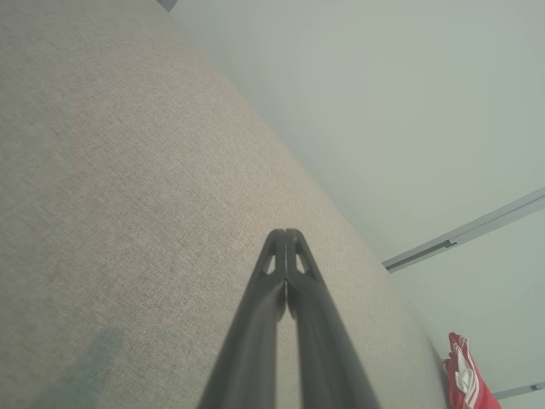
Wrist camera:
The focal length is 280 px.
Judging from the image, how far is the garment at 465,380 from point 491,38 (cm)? 64.9 cm.
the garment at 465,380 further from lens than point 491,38 No.
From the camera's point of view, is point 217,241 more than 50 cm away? No.
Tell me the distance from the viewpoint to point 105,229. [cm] 16.7 cm.
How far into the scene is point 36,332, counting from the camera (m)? 0.128 m.
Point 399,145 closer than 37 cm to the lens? No.
